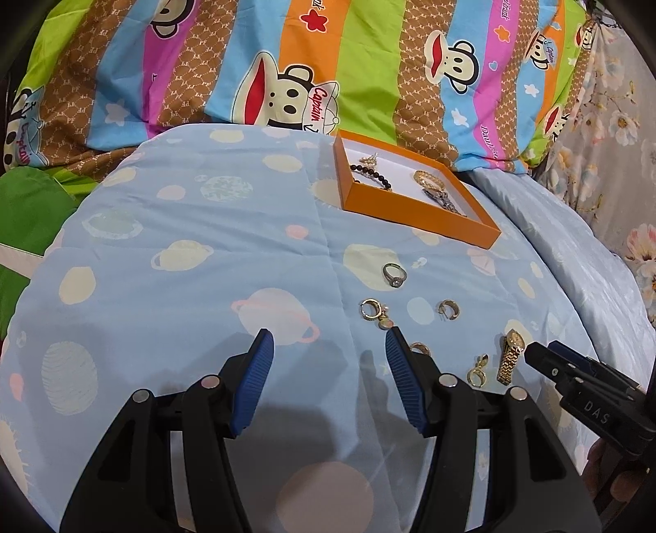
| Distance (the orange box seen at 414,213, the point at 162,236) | 236 mm |
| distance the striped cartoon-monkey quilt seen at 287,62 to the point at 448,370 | 544 mm |
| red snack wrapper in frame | NO |
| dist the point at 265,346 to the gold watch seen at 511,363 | 189 mm |
